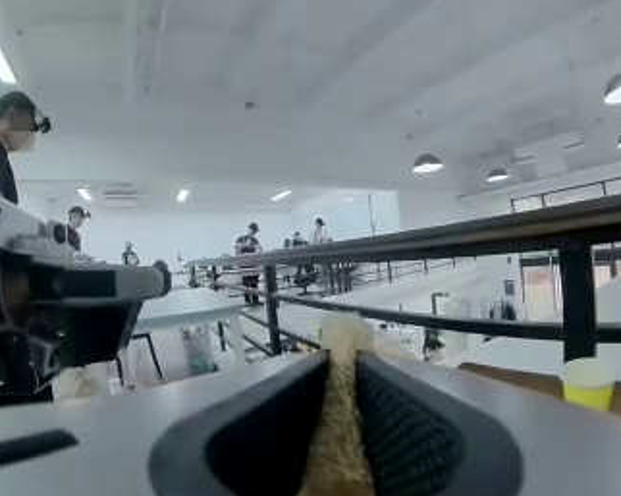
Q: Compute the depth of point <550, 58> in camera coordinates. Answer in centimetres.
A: 304.9 cm
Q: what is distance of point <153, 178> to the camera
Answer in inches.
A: 156.0 in
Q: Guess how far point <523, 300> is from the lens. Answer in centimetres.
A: 731.5 cm
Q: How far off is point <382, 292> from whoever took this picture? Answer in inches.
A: 260.7 in
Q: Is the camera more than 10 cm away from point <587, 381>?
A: yes
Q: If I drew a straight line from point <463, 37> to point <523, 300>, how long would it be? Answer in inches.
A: 296.4 in
